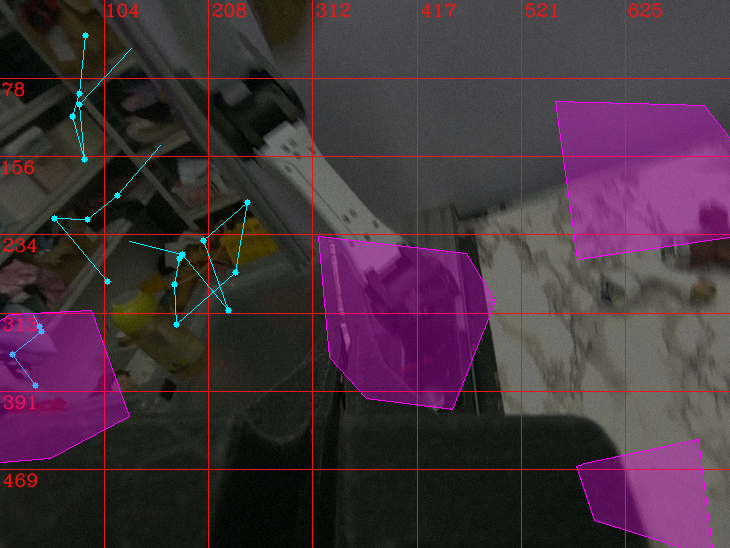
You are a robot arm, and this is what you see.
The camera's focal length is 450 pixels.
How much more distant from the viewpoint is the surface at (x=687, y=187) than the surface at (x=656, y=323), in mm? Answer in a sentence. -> The surface at (x=687, y=187) sits deeper in the scene than the surface at (x=656, y=323), by 108 mm.
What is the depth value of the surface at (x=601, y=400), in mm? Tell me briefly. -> The depth at the surface at (x=601, y=400) is 437 mm.
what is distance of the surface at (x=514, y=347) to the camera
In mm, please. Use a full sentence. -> The distance between the camera and the surface at (x=514, y=347) comes out to 524 mm.
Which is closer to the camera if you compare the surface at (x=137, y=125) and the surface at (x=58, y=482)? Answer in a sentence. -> In the depth comparison of the surface at (x=137, y=125) and the surface at (x=58, y=482), the closer one is the surface at (x=58, y=482).
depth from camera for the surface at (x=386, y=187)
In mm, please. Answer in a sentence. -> The range from the camera to the surface at (x=386, y=187) is 771 mm.
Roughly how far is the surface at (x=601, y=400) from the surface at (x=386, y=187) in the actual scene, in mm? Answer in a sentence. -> Going straight from the surface at (x=601, y=400) to the surface at (x=386, y=187) covers 475 mm.
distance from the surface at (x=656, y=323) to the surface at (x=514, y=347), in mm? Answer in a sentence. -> The 3D distance between the surface at (x=656, y=323) and the surface at (x=514, y=347) comes to 147 mm.
